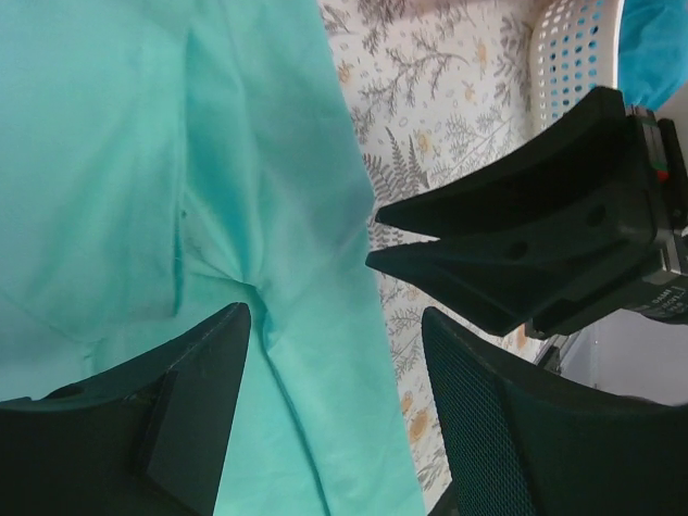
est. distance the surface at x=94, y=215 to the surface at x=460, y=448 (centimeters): 16.5
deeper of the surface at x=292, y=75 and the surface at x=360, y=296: surface at x=360, y=296
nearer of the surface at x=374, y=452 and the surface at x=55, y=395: surface at x=55, y=395
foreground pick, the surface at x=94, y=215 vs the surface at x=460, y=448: surface at x=460, y=448
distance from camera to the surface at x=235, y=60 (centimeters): 19.7
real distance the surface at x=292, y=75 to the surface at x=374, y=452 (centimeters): 29.4
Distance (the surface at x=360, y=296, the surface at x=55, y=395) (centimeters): 24.8
